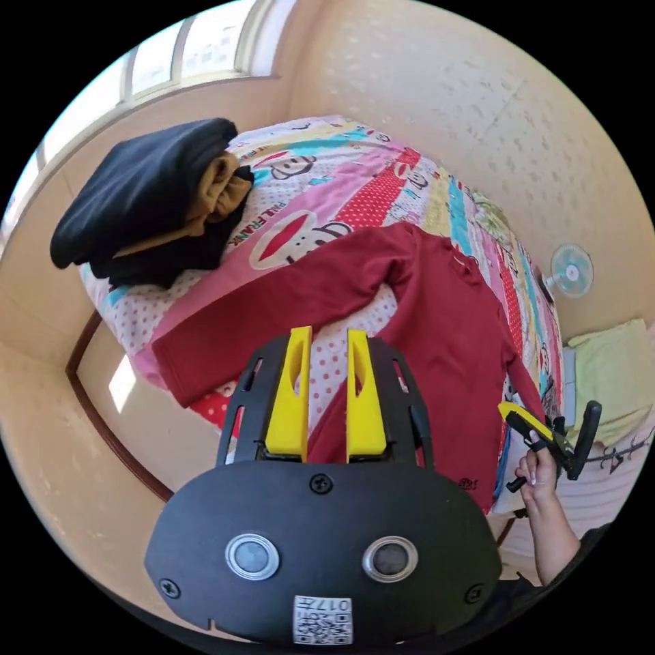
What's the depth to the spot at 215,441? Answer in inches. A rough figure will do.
8
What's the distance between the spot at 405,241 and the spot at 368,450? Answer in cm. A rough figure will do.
47
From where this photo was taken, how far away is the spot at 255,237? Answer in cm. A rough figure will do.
35
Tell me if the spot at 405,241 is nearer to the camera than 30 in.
Yes
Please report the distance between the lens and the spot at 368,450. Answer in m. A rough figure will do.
0.06
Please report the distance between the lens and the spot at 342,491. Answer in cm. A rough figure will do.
4
